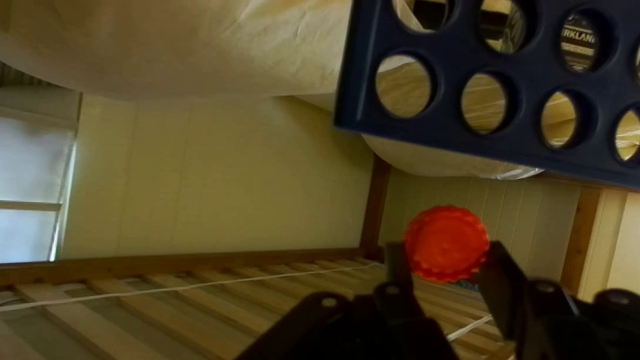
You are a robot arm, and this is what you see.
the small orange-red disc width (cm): 3
